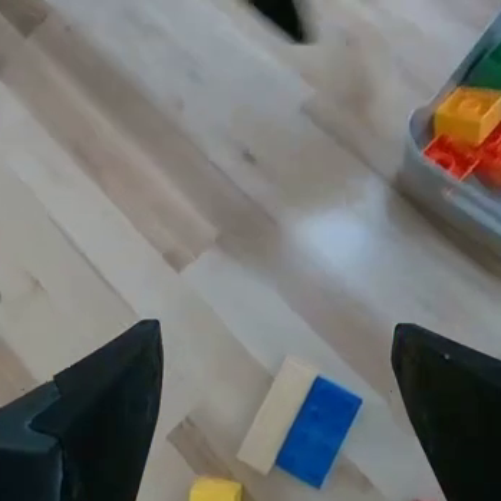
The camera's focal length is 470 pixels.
narrower than 2 cm, the blue block at column 332, row 404?
No
Okay, and how long is the blue block at column 332, row 404?
Approximately 6.4 cm
The yellow block at column 471, row 109 is how far from the camera?
Approximately 30.3 cm
